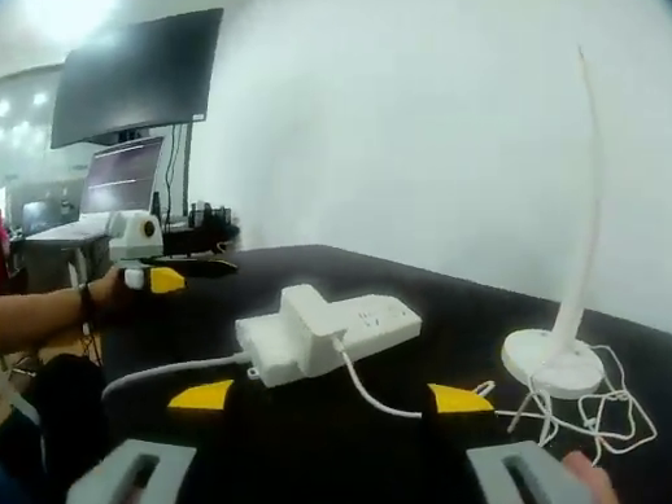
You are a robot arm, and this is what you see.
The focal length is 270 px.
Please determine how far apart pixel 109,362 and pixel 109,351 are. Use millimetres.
23 mm
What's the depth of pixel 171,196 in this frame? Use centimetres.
224.7 cm
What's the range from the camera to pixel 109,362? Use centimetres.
19.3 cm
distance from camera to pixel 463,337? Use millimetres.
316 mm
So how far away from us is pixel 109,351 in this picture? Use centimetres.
20.9 cm
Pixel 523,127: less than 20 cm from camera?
no
